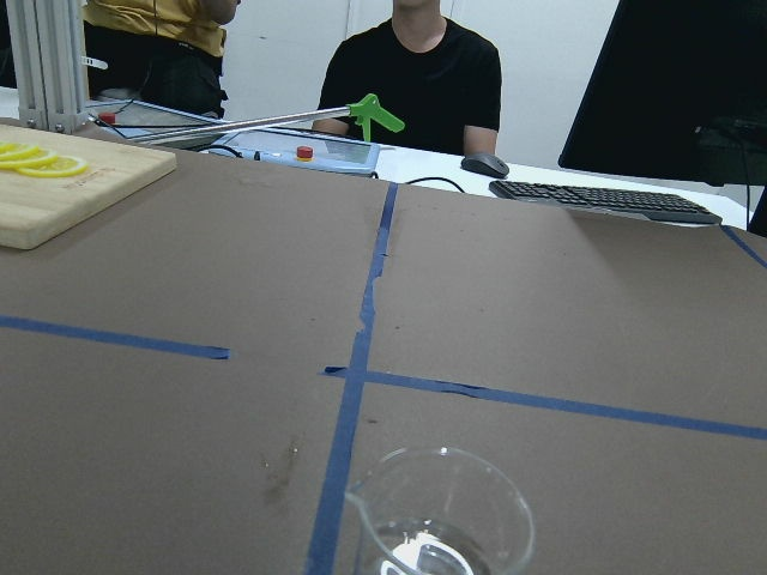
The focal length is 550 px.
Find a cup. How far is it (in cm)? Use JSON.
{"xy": [440, 512], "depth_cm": 23.2}
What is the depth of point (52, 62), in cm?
60.0
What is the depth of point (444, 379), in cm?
31.9
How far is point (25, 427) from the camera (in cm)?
24.1
